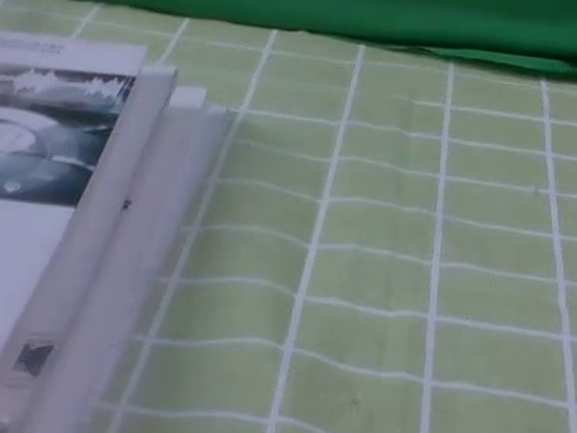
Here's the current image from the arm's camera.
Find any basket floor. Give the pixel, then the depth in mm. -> Not found
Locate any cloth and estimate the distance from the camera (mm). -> x=509, y=352, 421 mm
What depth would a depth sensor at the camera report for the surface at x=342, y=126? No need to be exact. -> About 581 mm
